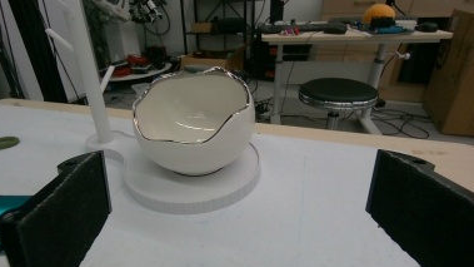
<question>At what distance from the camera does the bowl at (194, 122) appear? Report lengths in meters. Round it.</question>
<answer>0.34</answer>
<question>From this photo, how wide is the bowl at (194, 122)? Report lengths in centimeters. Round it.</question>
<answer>12</answer>
